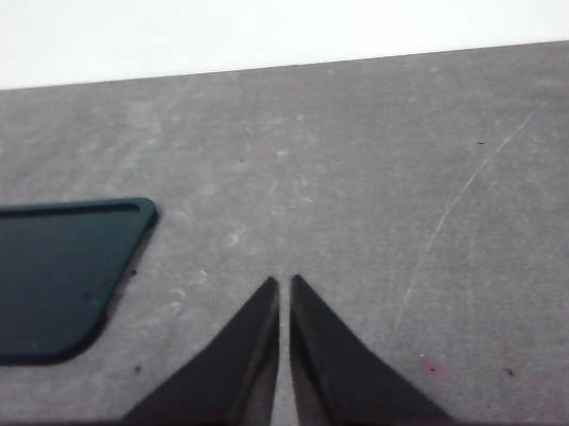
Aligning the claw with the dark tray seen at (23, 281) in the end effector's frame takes 18.2 cm to the left and 11.8 cm down.
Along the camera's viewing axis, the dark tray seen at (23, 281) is 33.8 cm out.
